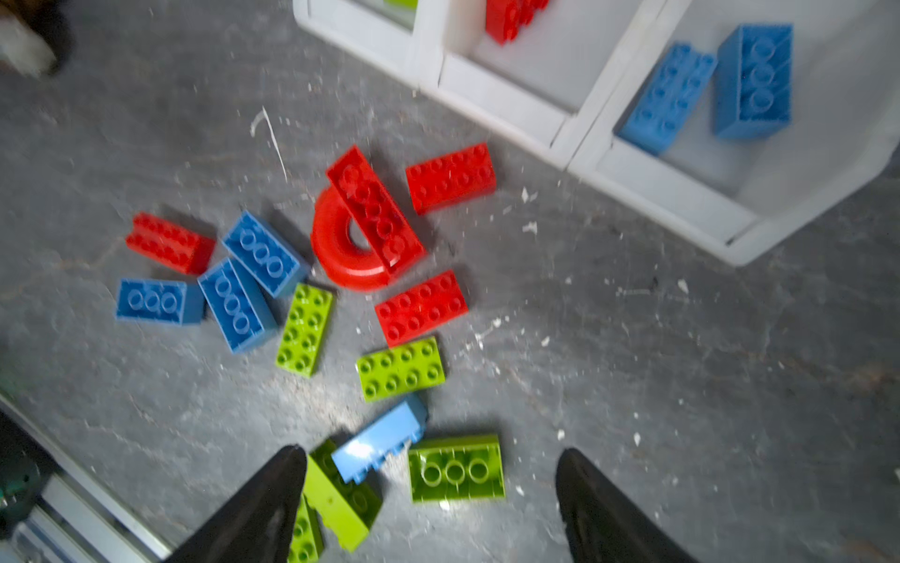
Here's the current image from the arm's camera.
**Is it untrue that the lime green brick at 454,466 is not right of the blue lego at 754,51?
(a) no
(b) yes**
a

**With x increasing to the right across the image, is the x-coordinate of the lime green brick at 454,466 less than that of the blue brick at 251,241?
(a) yes
(b) no**
b

**Turning the picture a quarter turn counterclockwise, is the blue brick at 251,241 then below or above the blue lego at 754,51?
(a) below
(b) above**
a

